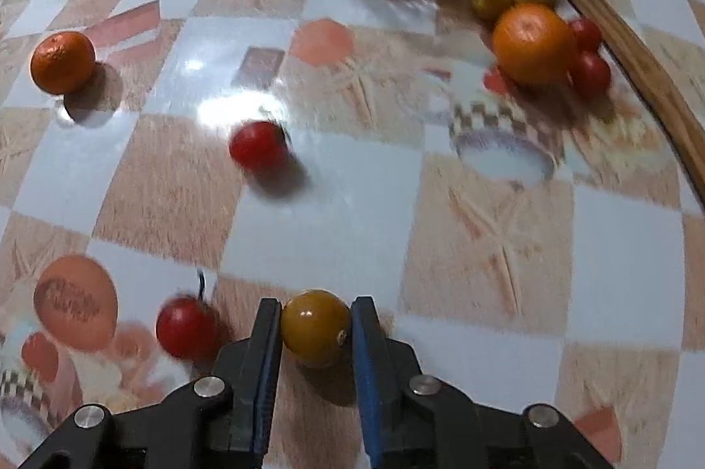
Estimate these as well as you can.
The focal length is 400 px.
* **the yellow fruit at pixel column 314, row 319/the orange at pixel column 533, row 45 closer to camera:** the yellow fruit
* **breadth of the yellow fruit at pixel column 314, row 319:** 0.8 inches
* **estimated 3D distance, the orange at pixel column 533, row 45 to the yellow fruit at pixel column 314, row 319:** 5.2 inches
